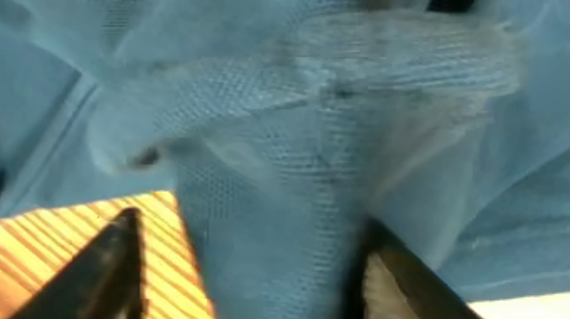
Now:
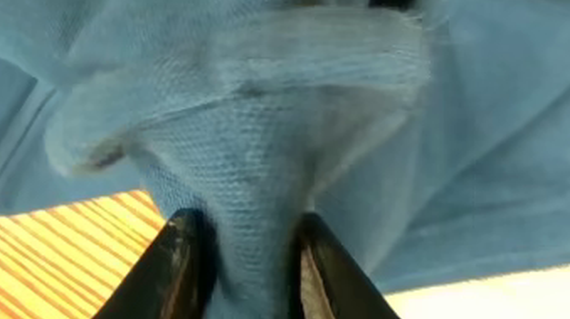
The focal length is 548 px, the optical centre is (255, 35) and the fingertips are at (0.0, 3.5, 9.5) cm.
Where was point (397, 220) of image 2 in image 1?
[451, 230]
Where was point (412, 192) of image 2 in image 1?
[467, 201]
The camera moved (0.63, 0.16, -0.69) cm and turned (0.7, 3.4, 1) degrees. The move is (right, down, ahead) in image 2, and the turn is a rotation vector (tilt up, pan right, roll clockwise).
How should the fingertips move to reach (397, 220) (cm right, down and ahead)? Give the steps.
Same point in image 1: (451, 230)
Lens distortion: small
Corrected for the turn = (451, 230) rotated by (-0.7, -3.4, -1) degrees = (419, 231)
Shift in x = 419 − 397 = 22 px
Pixels from centre = 419 − 255 = 164 px
Depth = (focal length × move right − pixels from centre × move ahead) ÷ shift = (548 × 0.63 − 164 × (-0.69)) ÷ 22 = (345.24 − (-113.16)) ÷ 22 = 458.4 ÷ 22 = 20.8 cm
Right of the camera = (x − centre x) × depth ÷ focal length = (397 − 255) × 20.8 ÷ 548 = 5.4 cm
Down from the camera = (y − centre y) × depth ÷ focal length = (220 − 35) × 20.8 ÷ 548 = 7.0 cm
Offset = (right, down, depth) − fingertips = (5.4, 7.0, 20.8) − (0.0, 3.5, 9.5) = (5.4, 3.5, 11.3) cm
Would closing now pinch that exact spot? no
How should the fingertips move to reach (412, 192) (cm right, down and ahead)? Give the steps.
Same point in image 1: (467, 201)
Lens distortion: small
Corrected for the turn = (467, 201) rotated by (-0.7, -3.4, -1) degrees = (434, 201)
Shift in x = 434 − 412 = 22 px
Pixels from centre = 434 − 255 = 179 px
Depth = (focal length × move right − pixels from centre × move ahead) ÷ shift = (548 × 0.63 − 179 × (-0.69)) ÷ 22 = (345.24 − (-123.51)) ÷ 22 = 468.75 ÷ 22 = 21.3 cm
Right of the camera = (x − centre x) × depth ÷ focal length = (412 − 255) × 21.3 ÷ 548 = 6.1 cm
Down from the camera = (y − centre y) × depth ÷ focal length = (192 − 35) × 21.3 ÷ 548 = 6.1 cm
Offset = (right, down, depth) − fingertips = (6.1, 6.1, 21.3) − (0.0, 3.5, 9.5) = (6.1, 2.6, 11.8) cm
Would closing now pinch that exact spot? no
